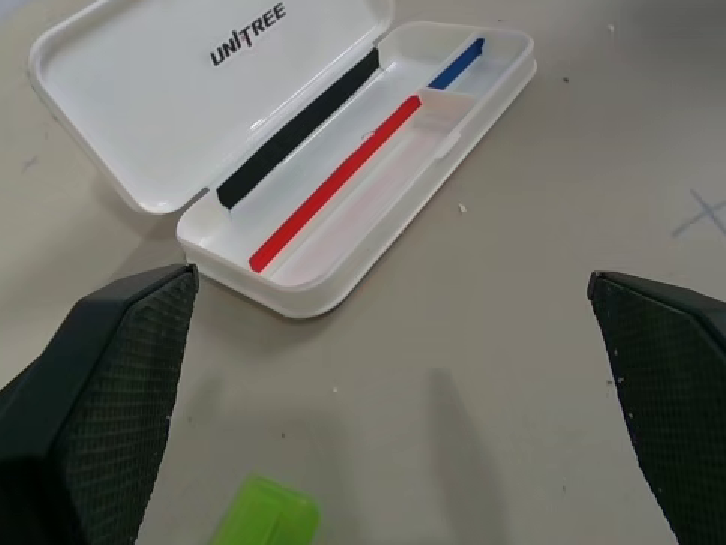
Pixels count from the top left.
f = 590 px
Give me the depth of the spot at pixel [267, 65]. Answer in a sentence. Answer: From the lens, the spot at pixel [267, 65] is about 26.3 cm away.
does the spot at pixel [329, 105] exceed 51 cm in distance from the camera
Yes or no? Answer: no
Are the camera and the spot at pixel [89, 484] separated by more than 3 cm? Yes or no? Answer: yes
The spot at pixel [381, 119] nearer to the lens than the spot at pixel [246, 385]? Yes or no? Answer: no
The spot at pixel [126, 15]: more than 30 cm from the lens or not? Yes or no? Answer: no
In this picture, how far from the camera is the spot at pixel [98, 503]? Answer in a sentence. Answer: From the viewpoint of this photo, the spot at pixel [98, 503] is 6.5 cm away.
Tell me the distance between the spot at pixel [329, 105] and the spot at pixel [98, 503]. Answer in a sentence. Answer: The real-world distance between the spot at pixel [329, 105] and the spot at pixel [98, 503] is approximately 24.9 cm.
